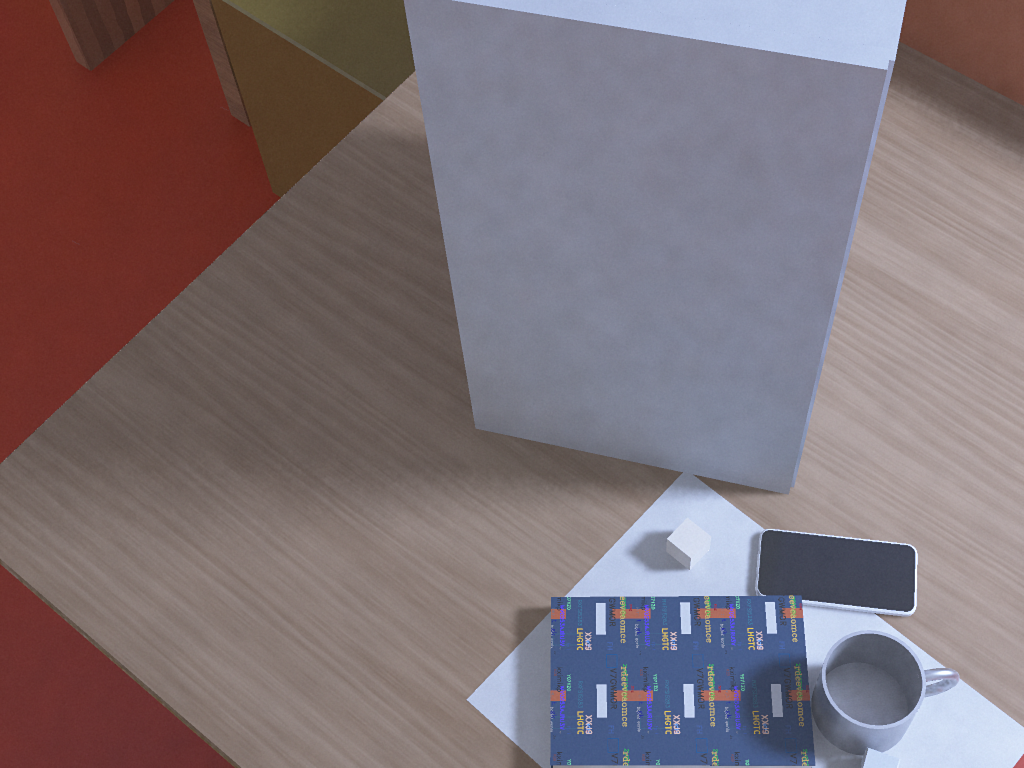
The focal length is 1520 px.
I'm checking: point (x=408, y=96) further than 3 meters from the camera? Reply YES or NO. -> NO
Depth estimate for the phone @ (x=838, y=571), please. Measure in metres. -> 1.41 meters
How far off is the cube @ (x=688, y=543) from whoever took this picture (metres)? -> 1.41 meters
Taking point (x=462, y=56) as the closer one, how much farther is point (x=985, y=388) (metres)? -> 0.48 meters
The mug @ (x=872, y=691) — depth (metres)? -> 1.36 meters
